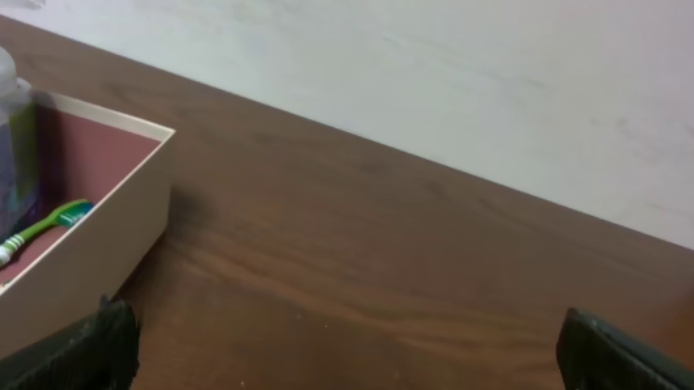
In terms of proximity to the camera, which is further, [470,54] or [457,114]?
[457,114]

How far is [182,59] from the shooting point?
0.599 m

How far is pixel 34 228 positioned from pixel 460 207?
0.430 m

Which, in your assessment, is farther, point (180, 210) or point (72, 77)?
point (72, 77)

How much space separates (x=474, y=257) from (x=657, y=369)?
392 mm

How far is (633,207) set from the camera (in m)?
0.615

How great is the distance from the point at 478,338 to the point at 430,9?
38.6 cm

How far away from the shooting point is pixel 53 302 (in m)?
0.201

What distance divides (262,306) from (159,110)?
0.312 m

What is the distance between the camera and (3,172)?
0.847ft

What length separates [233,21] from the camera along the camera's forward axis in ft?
1.841

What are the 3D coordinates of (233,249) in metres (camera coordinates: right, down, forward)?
(-0.093, 0.045, 0.352)

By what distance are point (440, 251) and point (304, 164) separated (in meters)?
0.187

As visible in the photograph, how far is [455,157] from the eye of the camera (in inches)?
24.25

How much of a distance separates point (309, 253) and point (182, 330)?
0.425 ft

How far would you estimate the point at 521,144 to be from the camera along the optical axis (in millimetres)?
591

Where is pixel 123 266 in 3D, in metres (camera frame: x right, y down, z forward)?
(-0.146, 0.047, 0.279)

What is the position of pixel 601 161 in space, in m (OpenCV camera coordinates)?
(0.355, -0.047, 0.587)

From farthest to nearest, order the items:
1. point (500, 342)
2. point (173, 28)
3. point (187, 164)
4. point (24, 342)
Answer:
1. point (173, 28)
2. point (187, 164)
3. point (500, 342)
4. point (24, 342)

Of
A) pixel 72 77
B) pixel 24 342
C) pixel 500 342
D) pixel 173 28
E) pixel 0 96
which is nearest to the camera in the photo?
pixel 24 342

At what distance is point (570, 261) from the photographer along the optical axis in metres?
0.499

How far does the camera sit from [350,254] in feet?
1.289

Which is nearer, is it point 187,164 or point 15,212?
point 15,212
